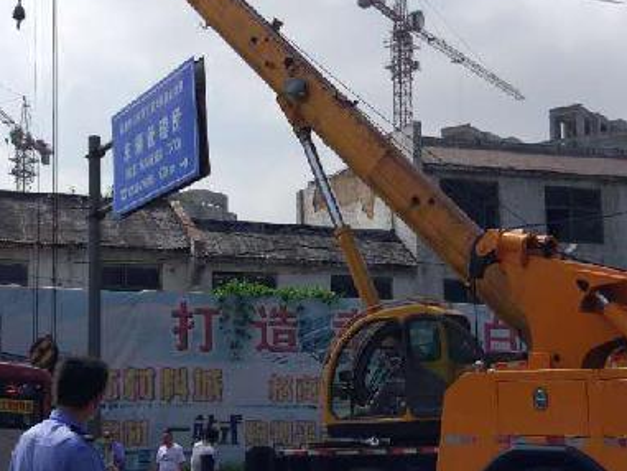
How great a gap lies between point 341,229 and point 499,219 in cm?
1810

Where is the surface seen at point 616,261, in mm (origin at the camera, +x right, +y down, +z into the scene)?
(9565, 835, 37064)

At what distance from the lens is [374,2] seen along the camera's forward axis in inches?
2687

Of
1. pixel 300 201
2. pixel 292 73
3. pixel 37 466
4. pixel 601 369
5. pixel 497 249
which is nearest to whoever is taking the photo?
pixel 37 466

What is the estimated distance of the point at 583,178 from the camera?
3663 cm

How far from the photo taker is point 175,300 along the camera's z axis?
78.6ft

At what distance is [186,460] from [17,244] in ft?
31.1

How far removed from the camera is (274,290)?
24.9 metres

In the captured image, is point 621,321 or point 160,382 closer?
point 621,321

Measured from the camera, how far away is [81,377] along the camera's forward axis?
4.57 m

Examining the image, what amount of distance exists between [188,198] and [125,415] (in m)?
37.4

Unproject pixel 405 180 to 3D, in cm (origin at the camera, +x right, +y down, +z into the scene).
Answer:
(114, -69, 1446)

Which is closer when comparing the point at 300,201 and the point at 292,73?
the point at 292,73

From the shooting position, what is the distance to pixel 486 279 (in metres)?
12.1

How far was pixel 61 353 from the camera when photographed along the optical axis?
893 inches

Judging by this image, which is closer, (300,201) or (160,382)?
(160,382)

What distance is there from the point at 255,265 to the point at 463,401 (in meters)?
21.1

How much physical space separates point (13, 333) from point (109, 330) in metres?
1.96

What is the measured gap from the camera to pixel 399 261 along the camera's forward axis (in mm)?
32341

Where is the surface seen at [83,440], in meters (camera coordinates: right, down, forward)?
(-0.91, 0.81, 4.39)

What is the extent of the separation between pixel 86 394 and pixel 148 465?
19.0 m

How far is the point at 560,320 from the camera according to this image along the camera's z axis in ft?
31.7

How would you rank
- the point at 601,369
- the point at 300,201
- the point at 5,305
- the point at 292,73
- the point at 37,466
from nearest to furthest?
the point at 37,466 < the point at 601,369 < the point at 292,73 < the point at 5,305 < the point at 300,201
